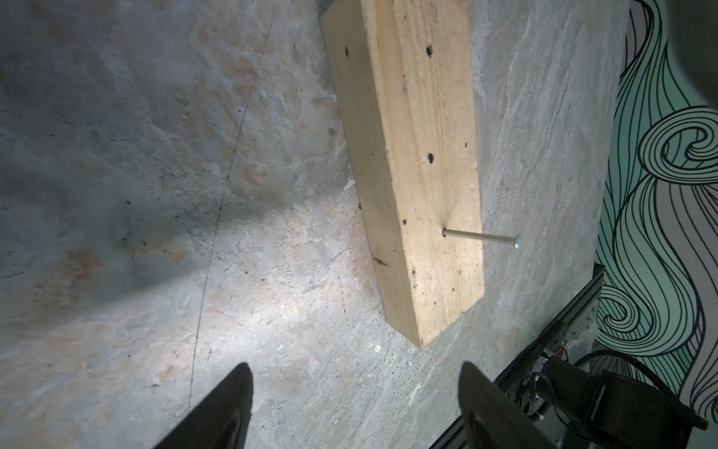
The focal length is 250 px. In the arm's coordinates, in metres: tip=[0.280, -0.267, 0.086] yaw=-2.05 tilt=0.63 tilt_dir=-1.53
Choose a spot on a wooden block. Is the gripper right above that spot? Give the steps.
Wooden block: at (408, 155)
Spot straight below the gripper: (289, 296)
Offset right in the image ~ 0.058 m
Offset up in the image ~ 0.080 m
Image right, in the arm's axes = (cos(yaw), sin(yaw)) = (cos(-2.05), sin(-2.05)) = (-0.461, -0.887)
Image up, in the arm's axes = (-sin(yaw), cos(yaw)) = (0.887, -0.461)
Move = offset right * image right + offset up * image up = 0.058 * (-0.461, -0.887) + 0.080 * (0.887, -0.461) = (0.044, -0.088) m
Target = tip + move = (0.280, -0.267) + (0.044, -0.088) = (0.324, -0.355) m
Length of the move = sqrt(0.044**2 + (-0.088)**2) = 0.098 m
Lined up (within 0.02 m)? 0.098 >= 0.02, so no
